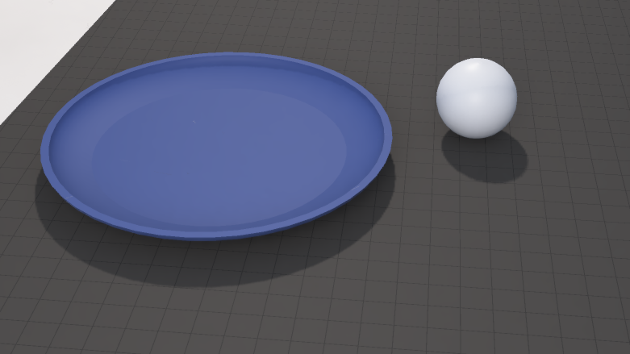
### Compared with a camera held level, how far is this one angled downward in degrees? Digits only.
34

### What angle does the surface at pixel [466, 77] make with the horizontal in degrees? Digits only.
34

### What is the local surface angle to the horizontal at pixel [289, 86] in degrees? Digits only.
21

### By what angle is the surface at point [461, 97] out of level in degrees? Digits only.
63

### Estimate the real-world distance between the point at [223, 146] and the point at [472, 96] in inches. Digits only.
4.8

